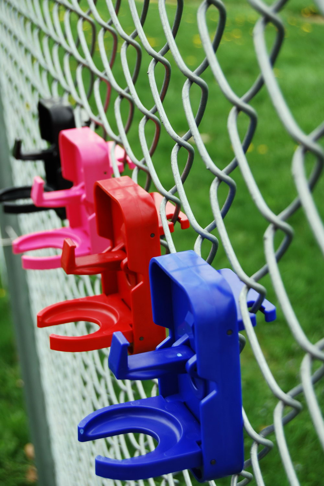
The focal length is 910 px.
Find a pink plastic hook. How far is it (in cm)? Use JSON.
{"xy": [75, 199], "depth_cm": 99.1}
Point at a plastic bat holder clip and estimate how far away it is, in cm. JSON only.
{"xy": [183, 377], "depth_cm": 72.3}
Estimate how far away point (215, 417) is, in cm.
67.1
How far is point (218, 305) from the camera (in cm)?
64.8
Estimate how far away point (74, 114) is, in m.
1.096
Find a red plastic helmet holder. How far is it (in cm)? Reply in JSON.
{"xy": [116, 272], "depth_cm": 85.7}
